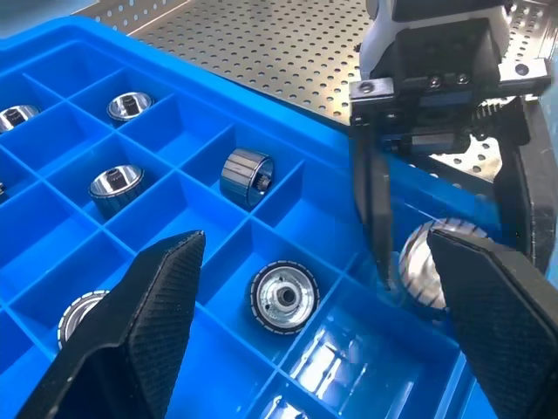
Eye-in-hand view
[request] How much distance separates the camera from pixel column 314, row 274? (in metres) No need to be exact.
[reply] 0.18 metres
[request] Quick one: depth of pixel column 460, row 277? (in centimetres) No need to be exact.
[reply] 9 centimetres
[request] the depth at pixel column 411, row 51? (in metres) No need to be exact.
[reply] 0.14 metres
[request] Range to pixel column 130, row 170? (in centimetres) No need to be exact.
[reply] 21 centimetres
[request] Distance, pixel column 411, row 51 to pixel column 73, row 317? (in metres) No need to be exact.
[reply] 0.19 metres
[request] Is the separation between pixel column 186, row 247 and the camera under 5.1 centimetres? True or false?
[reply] false
